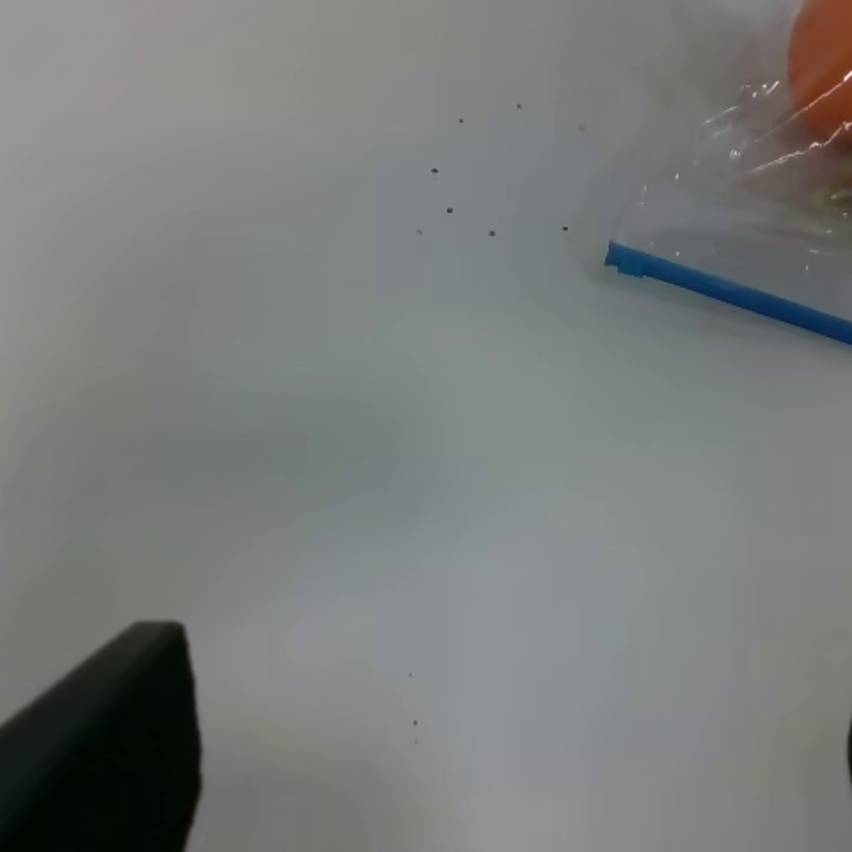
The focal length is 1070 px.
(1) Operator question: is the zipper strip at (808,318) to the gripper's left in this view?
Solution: Nope
